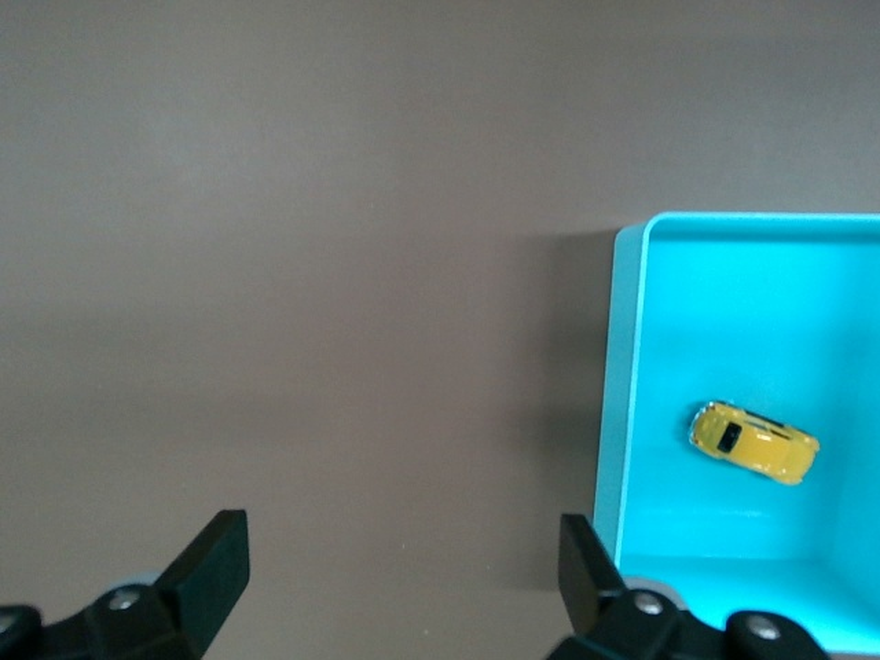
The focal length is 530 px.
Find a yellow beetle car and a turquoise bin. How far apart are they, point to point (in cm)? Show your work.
Yellow beetle car: at (732, 433), depth ≈ 43.7 cm
Turquoise bin: at (750, 310), depth ≈ 44.6 cm
Offset across the image ≈ 10.5 cm
Depth offset = 44.6 - 43.7 = 0.9 cm
Distance = √(offset across the image² + depth offset²) = √(10.5² + 0.9²) = 10.5 cm
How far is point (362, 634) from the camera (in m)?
0.52
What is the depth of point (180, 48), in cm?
42.2
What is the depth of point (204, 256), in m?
0.45
